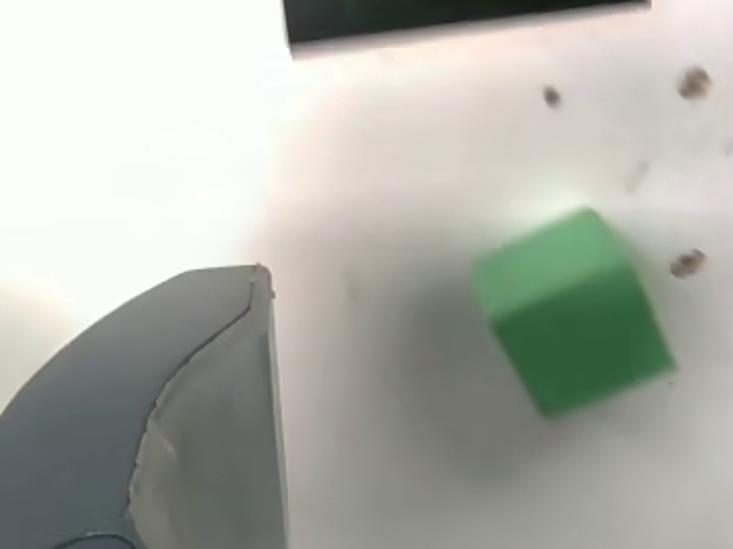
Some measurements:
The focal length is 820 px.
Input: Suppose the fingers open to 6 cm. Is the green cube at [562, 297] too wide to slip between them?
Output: No
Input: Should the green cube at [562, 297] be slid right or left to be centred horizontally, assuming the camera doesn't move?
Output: Left
